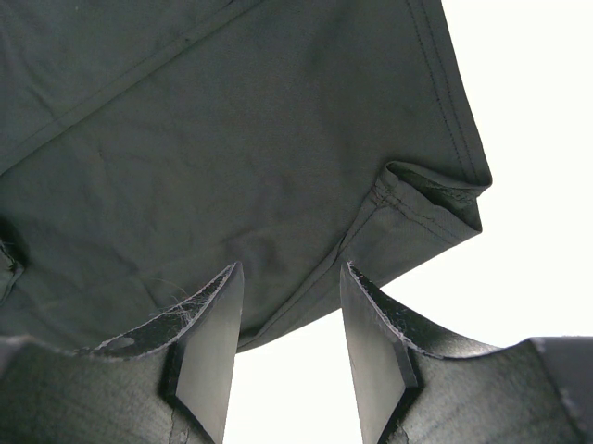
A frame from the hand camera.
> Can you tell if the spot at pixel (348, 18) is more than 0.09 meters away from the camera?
Yep
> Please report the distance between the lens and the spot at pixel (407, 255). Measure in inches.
About 9.7 inches
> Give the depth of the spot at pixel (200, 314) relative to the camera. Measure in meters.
About 0.093 meters
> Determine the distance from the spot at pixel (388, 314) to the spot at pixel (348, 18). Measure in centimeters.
About 18.5 centimeters
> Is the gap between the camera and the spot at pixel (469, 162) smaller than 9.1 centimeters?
Nope
